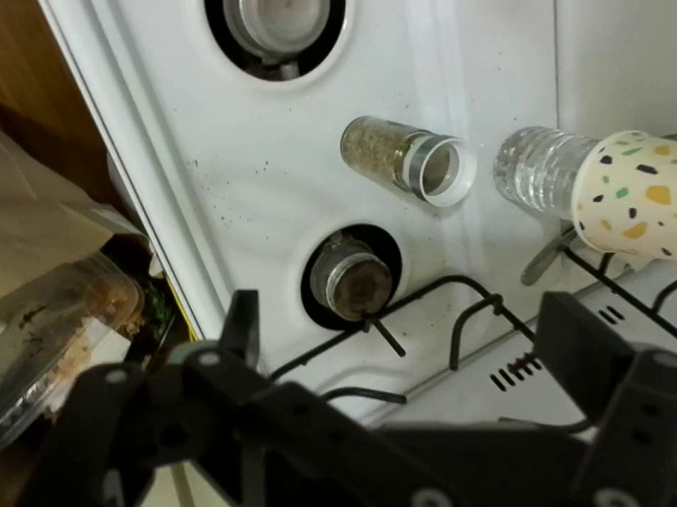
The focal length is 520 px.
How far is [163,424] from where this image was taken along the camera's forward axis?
0.359ft

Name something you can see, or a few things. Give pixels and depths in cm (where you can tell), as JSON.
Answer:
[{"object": "pale ring", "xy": [466, 176]}, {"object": "spice bottle", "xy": [400, 155], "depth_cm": 34.5}, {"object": "white stove", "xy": [280, 141], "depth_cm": 38.0}]

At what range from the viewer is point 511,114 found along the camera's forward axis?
457 millimetres

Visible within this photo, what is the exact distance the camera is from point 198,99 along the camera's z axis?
34.2cm

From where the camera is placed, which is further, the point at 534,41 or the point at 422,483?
the point at 534,41

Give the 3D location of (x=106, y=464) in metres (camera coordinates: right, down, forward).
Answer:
(-0.038, 0.034, 0.081)

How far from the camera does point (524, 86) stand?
452 mm

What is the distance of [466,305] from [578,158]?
0.19 meters

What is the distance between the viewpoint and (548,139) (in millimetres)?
433

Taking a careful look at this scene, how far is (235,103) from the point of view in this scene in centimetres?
35.4

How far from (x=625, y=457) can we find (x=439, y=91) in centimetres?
37.8

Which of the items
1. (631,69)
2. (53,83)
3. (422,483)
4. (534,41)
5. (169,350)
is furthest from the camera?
(53,83)

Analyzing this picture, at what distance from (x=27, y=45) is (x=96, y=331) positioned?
57.0 centimetres

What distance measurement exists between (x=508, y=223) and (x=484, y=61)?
149mm

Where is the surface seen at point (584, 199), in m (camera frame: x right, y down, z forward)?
(0.167, -0.037, 0.368)

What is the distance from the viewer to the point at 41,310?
52.4 cm

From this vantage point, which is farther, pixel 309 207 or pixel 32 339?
pixel 32 339

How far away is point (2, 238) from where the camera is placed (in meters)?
0.42
